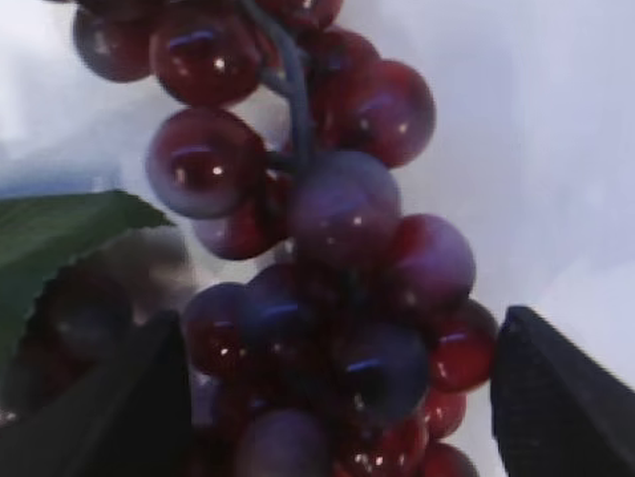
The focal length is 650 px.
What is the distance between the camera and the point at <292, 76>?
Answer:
10.6 centimeters.
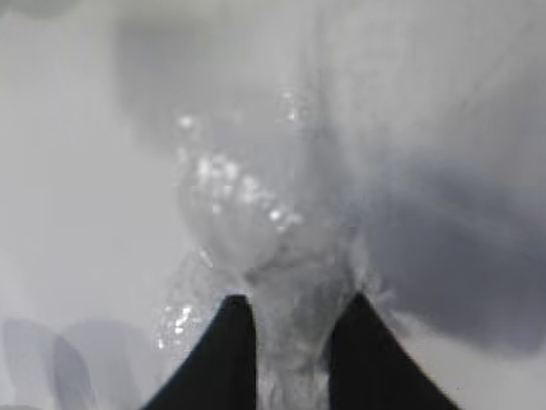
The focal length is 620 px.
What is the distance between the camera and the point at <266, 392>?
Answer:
14.3 centimeters.
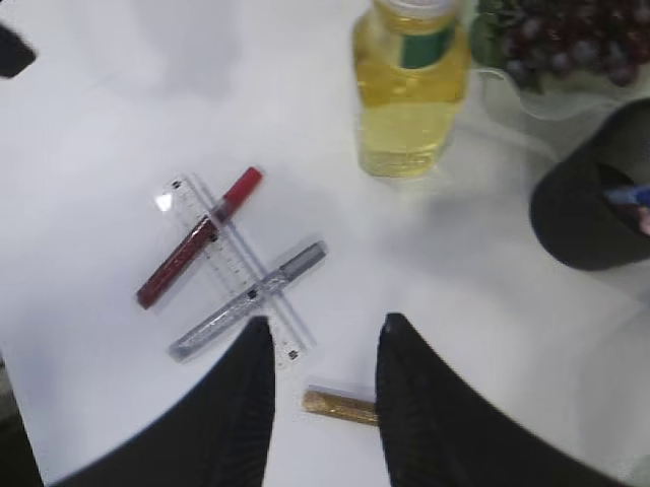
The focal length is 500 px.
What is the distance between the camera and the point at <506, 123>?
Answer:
38.5 centimeters.
